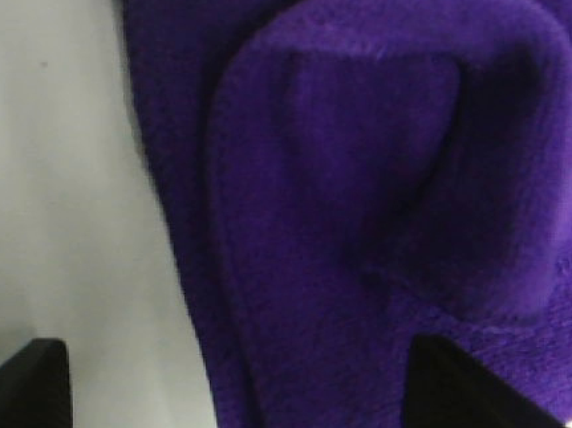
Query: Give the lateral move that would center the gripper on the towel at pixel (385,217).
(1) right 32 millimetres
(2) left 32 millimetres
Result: 1
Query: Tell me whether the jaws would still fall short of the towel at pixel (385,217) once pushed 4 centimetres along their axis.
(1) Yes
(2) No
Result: 2
